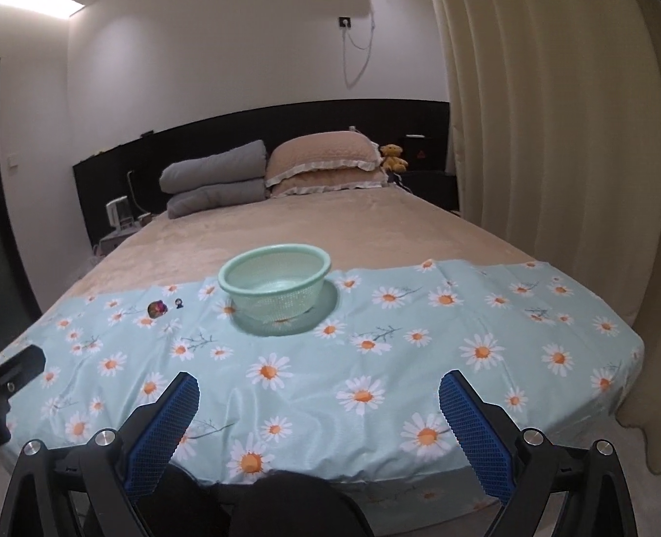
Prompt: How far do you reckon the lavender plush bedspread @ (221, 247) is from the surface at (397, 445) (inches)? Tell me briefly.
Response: There isn't a lavender plush bedspread in this view.

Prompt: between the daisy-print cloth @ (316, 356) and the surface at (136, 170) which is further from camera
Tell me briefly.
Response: I think the surface at (136, 170).

